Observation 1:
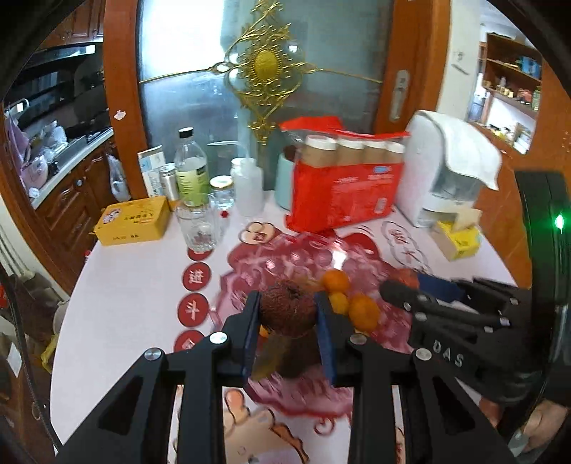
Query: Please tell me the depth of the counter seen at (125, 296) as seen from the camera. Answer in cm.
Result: 32.0 cm
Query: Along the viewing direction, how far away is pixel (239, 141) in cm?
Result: 51.3 cm
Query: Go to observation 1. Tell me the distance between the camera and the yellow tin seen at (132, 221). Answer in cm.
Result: 39.4 cm
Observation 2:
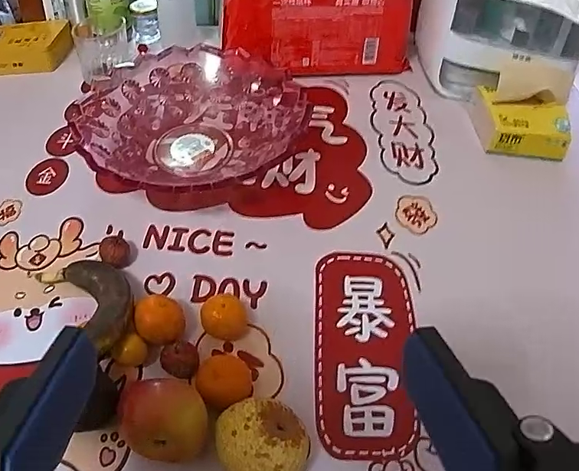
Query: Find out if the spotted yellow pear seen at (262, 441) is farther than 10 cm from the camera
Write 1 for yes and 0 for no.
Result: 1
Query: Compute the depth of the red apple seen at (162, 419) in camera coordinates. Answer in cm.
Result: 30.4 cm
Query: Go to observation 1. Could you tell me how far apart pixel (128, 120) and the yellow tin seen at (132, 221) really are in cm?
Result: 25.6 cm
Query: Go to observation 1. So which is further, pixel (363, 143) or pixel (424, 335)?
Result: pixel (363, 143)
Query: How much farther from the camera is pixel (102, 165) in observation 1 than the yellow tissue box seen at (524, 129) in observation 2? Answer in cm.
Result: 55.4 cm
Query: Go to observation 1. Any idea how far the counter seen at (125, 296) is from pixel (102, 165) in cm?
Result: 147.2 cm
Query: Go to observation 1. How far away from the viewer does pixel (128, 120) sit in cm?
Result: 37.4 cm
